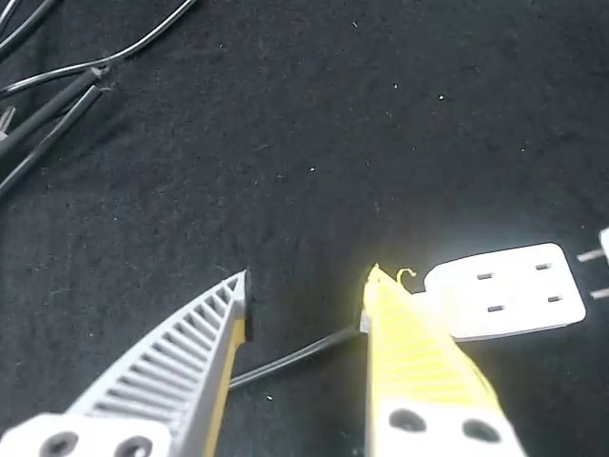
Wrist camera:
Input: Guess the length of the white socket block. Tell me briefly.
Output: Best guess, 4.9 cm.
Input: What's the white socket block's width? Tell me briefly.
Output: Close to 3.1 cm.
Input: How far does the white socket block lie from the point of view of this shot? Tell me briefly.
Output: Its depth is about 15.8 cm.
